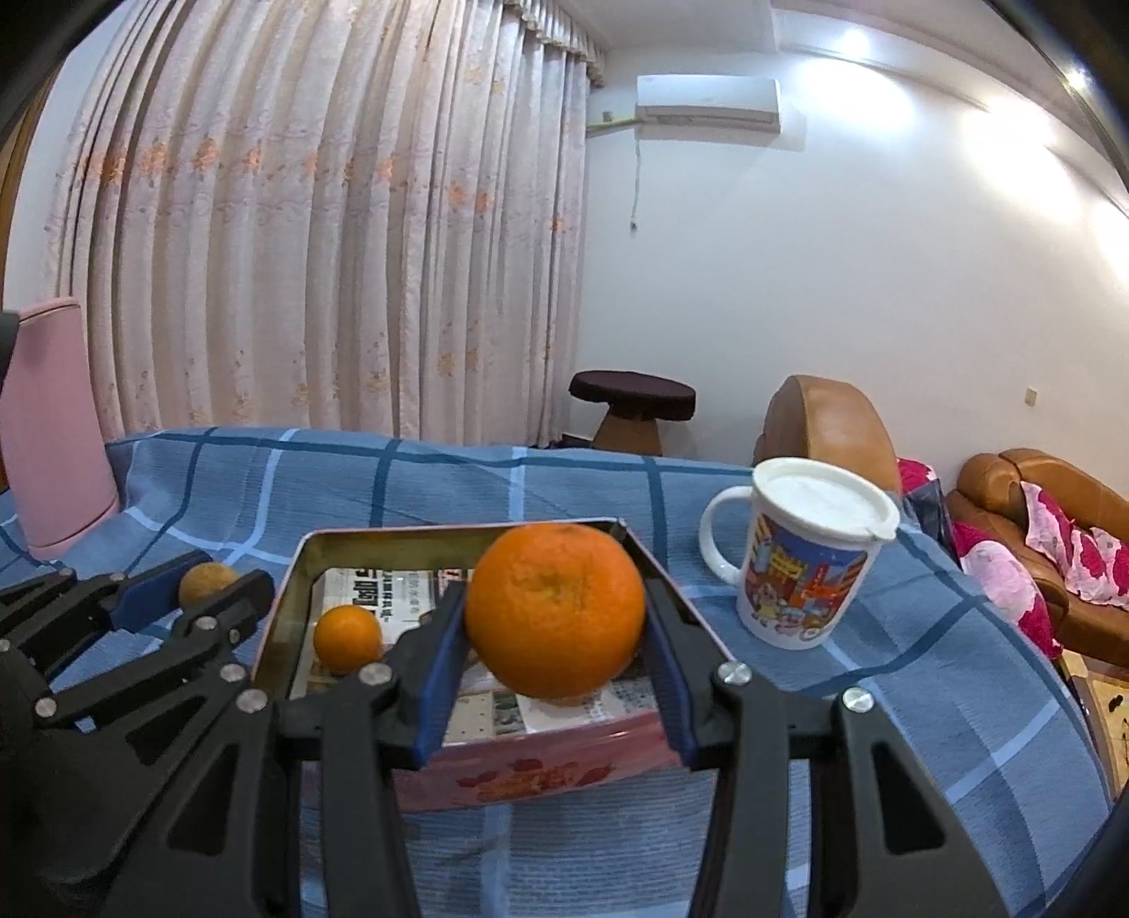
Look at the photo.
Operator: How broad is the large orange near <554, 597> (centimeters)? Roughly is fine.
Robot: 4 centimeters
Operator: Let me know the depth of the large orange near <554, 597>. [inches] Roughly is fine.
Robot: 4 inches
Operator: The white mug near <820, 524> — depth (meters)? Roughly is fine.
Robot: 0.19 meters
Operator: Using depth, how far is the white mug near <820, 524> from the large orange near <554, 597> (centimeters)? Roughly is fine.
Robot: 17 centimeters
